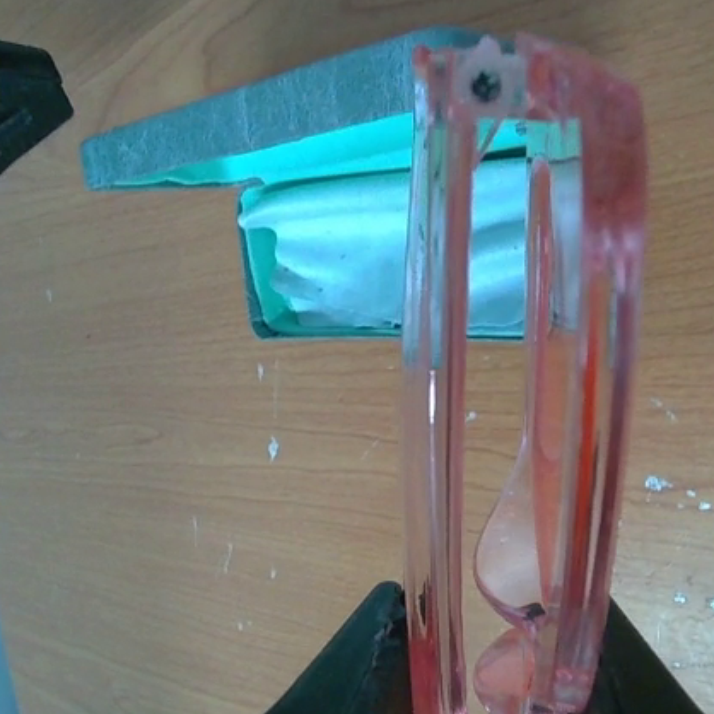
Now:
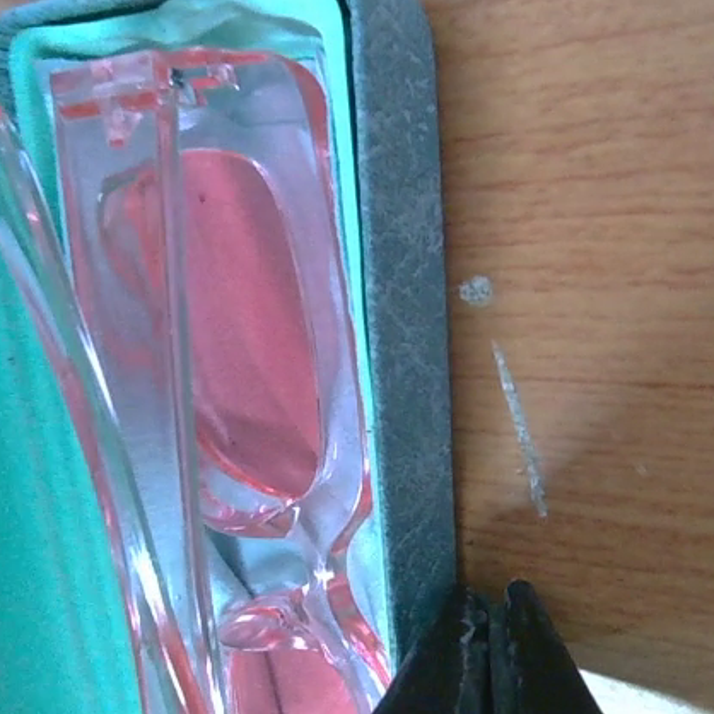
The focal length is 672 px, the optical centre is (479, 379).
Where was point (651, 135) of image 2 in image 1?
[677, 19]
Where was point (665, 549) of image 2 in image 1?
[693, 187]
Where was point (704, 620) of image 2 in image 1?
[711, 215]
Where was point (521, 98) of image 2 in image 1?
[626, 13]
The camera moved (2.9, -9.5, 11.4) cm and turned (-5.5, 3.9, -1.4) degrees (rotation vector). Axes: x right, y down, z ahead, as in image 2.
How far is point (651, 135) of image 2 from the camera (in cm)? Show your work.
In image 1: (677, 19)
Lens distortion: small
With the camera's turn undone = (677, 19) rotated by (5.5, -3.9, 1.4) degrees = (648, -56)
Parallax in y = -56 - 135 = -191 px
Pixels from centre = -56 - 379 = -435 px
Depth = (focal length × move down - pixels from centre × move ahead) / parallax = (672 × (-9.5) - (-435) × 11.4) / (-191) = (-6384 - (-4959)) / (-191) = -1425 / (-191) = 7.5 cm
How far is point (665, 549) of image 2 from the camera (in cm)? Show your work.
In image 1: (693, 187)
Lens distortion: small
With the camera's turn undone = (693, 187) rotated by (5.5, -3.9, 1.4) degrees = (655, 124)
Parallax in y = 124 - 549 = -425 px
Pixels from centre = 124 - 379 = -255 px
Depth = (focal length × move down - pixels from centre × move ahead) / parallax = (672 × (-9.5) - (-255) × 11.4) / (-425) = (-6384 - (-2907)) / (-425) = -3477 / (-425) = 8.2 cm
